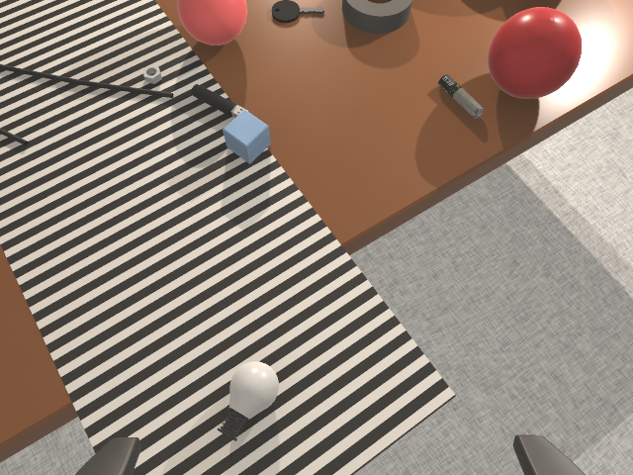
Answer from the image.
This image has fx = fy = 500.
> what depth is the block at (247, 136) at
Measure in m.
0.363 m
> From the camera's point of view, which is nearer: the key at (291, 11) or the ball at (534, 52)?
the ball
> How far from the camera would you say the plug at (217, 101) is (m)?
0.394 m
